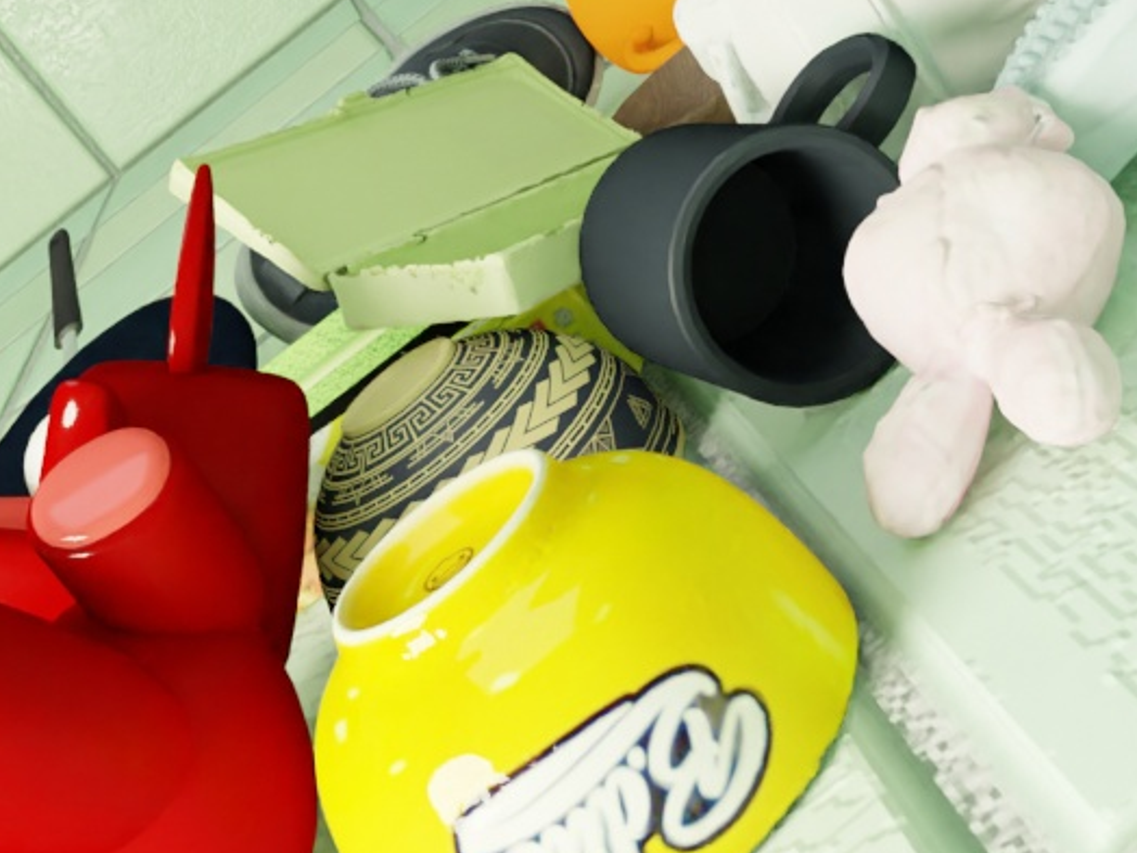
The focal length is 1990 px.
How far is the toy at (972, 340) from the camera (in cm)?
44.2
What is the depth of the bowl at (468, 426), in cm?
56.3
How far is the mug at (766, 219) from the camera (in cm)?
53.5
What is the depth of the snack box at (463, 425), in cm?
64.6
